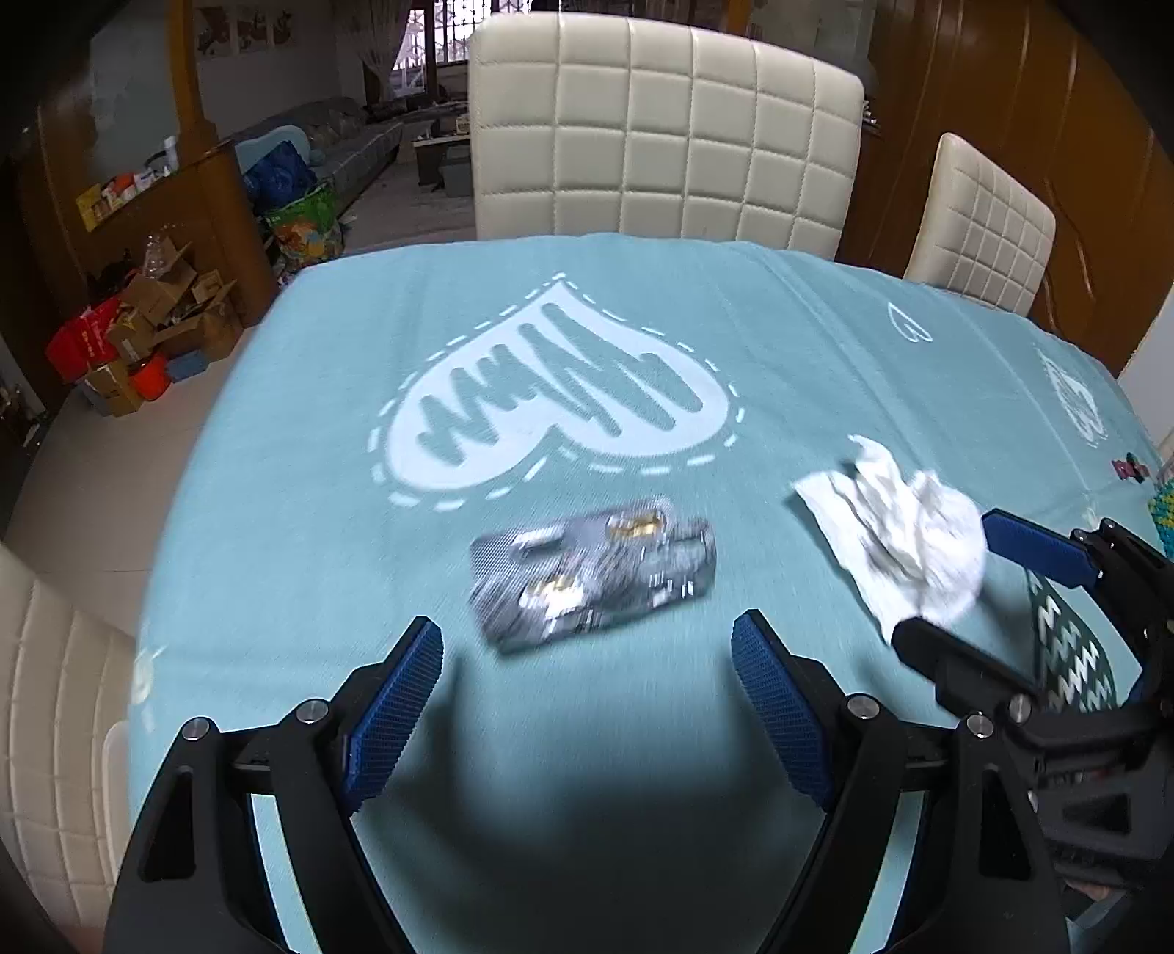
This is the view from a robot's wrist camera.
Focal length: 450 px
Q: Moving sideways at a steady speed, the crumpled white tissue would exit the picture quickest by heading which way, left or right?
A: right
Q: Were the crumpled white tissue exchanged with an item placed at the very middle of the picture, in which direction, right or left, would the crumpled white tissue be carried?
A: left
